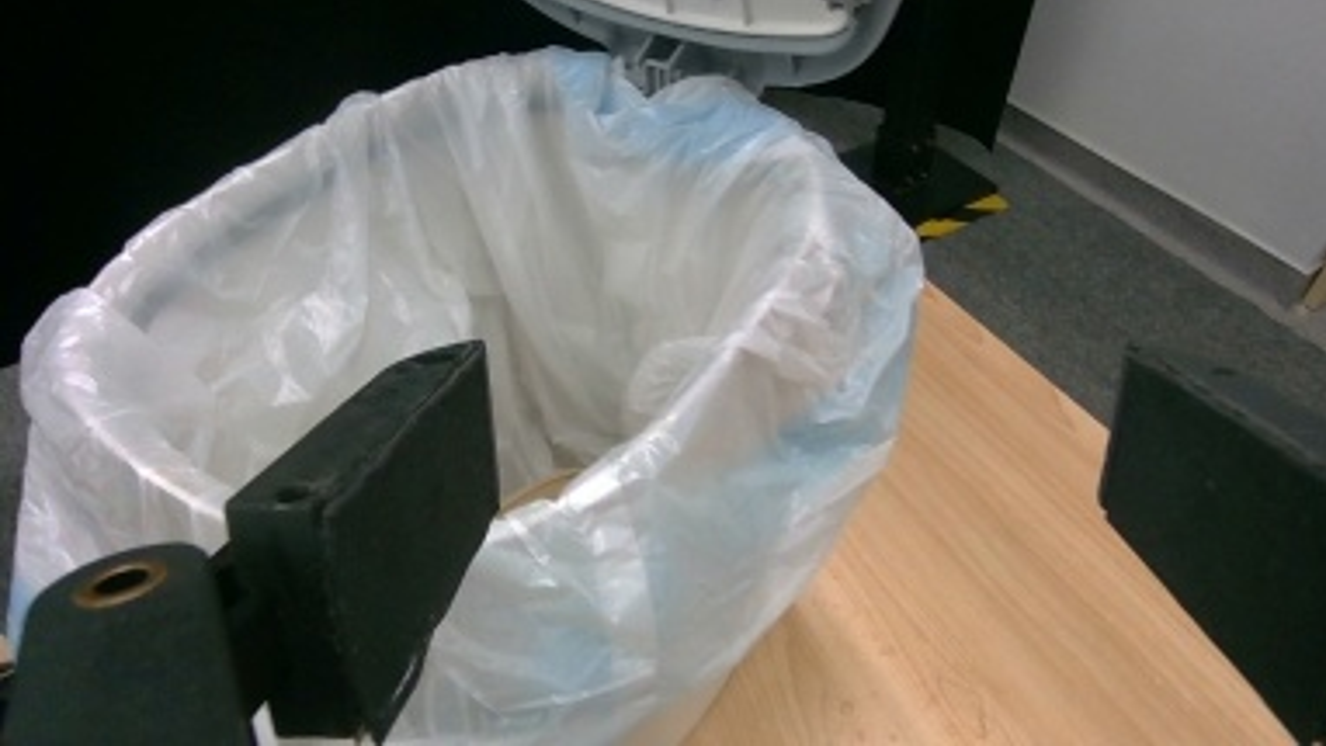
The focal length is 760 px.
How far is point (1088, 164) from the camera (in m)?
1.653
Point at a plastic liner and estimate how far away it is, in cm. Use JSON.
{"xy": [522, 345], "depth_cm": 35.5}
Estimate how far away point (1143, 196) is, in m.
1.562
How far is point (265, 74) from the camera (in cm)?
76.6
